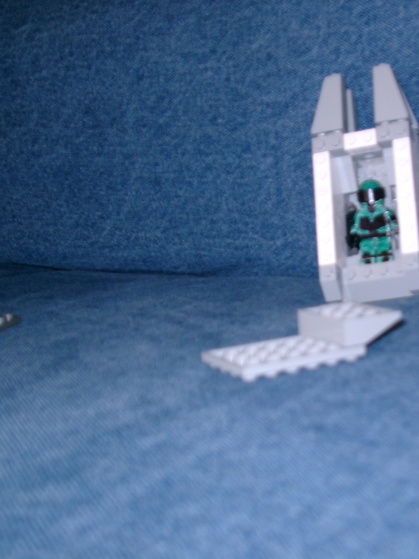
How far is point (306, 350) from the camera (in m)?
0.375
